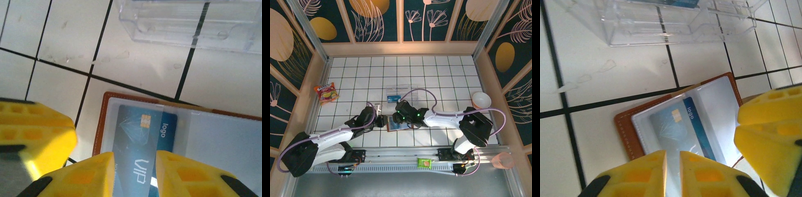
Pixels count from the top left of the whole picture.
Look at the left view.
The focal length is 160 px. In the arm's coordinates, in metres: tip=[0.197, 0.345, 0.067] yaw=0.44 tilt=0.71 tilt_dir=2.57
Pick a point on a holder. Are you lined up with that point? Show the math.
Holder: at (99, 123)
Going straight down, the gripper lands at: (158, 146)
Offset right in the picture ≈ -0.063 m
Offset up in the picture ≈ 0.021 m
Picture right, in the arm's axes = (cos(yaw), sin(yaw)) = (cos(0.44), sin(0.44)) = (0.905, 0.426)
Picture up, in the arm's axes = (-sin(yaw), cos(yaw)) = (-0.426, 0.905)
Move = offset right × picture right + offset up × picture up = -0.063 × (0.905, 0.426) + 0.021 × (-0.426, 0.905) = (-0.066, -0.008) m
New position = tip + move = (0.197, 0.345) + (-0.066, -0.008) = (0.131, 0.337) m
Distance to move = √((-0.066)² + (-0.008)²) = 0.066 m
Lined up (within 0.02 m)? 0.066 ≥ 0.02, so no
